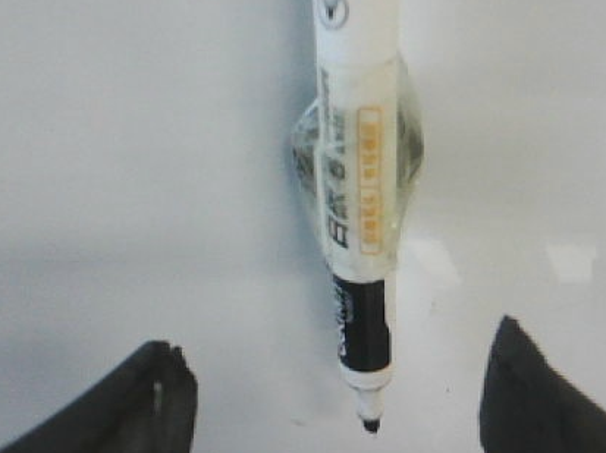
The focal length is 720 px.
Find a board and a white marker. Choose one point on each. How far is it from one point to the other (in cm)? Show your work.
Board: pixel (44, 132), depth ~ 16.9 cm
White marker: pixel (352, 132), depth ~ 14.9 cm
Gap in the image plane ~ 7.1 cm
Depth gap = 16.9 - 14.9 = 2.0 cm
Total distance = sqrt(gap in the image plane**2 + depth gap**2) = sqrt(7.1**2 + 2.0**2) = 7.4 cm
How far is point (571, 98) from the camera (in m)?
0.17
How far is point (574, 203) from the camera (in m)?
0.18
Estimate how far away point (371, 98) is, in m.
0.14
